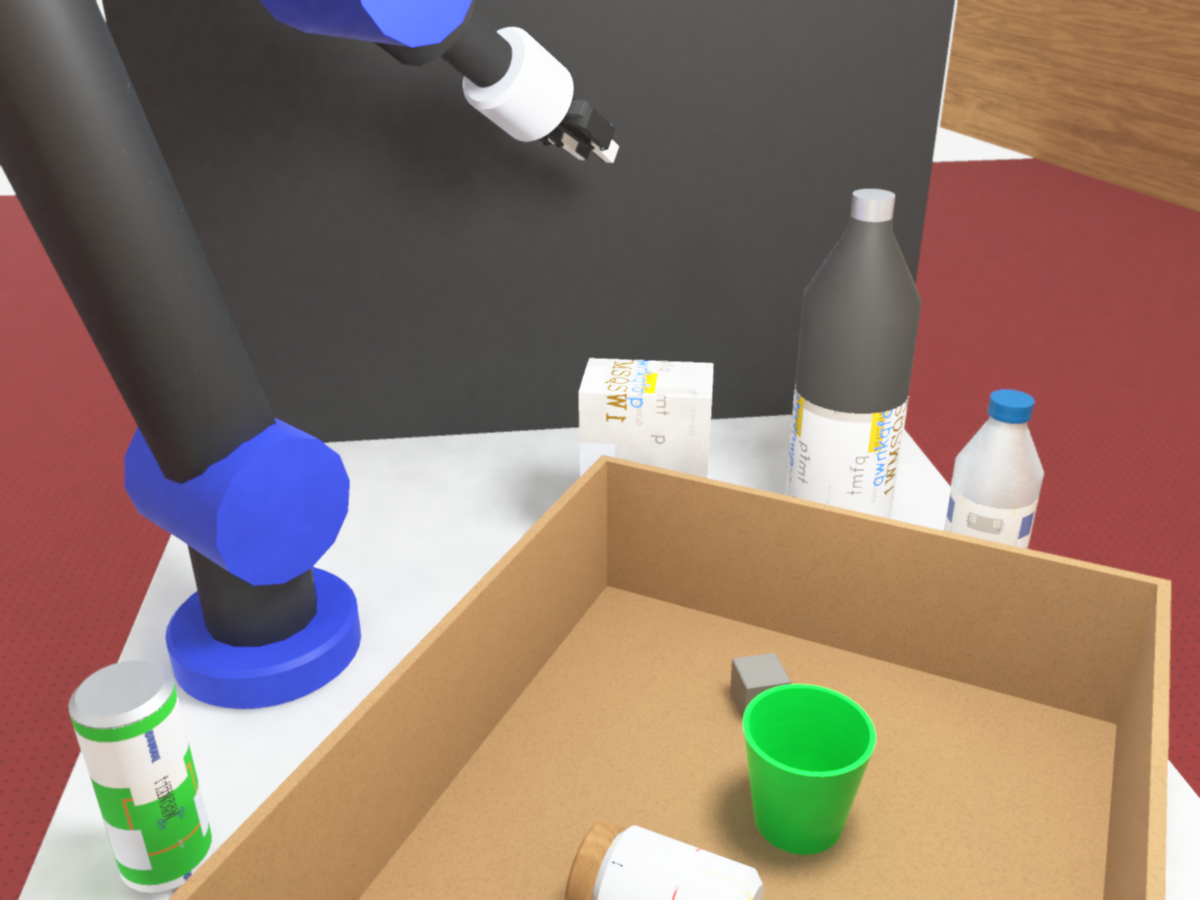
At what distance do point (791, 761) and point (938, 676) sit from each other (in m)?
0.166

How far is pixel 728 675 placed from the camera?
788mm

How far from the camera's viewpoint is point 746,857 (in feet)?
2.112

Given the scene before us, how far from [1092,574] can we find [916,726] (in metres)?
0.154

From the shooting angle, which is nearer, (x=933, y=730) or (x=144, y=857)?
(x=144, y=857)

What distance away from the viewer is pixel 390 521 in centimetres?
98.1

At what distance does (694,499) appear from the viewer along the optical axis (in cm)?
81.1

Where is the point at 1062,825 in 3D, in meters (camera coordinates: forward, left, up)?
(0.664, -0.284, -0.230)

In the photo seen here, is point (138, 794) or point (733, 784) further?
point (733, 784)

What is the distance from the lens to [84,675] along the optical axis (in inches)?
73.28

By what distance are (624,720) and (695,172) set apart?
0.535 metres

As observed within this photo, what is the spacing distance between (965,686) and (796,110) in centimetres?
54.6

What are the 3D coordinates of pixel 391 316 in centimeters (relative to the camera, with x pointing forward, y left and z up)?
(105.9, 20.4, 13.1)

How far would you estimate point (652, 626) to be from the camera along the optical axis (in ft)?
2.753

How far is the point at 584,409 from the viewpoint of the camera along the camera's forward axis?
836 mm

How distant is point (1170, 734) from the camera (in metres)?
1.720

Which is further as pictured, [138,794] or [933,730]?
[933,730]
